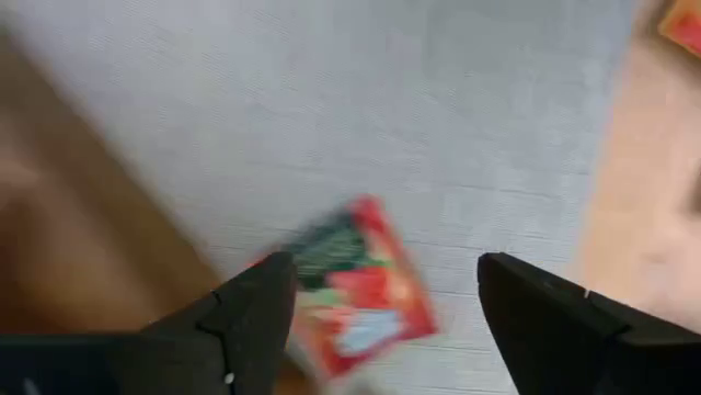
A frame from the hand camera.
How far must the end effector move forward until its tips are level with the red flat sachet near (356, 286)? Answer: Roughly 2.2 inches.
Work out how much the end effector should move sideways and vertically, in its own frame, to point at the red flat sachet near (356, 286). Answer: Left: 0.4 inches and down: 1.9 inches.
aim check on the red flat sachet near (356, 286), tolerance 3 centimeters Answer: No.
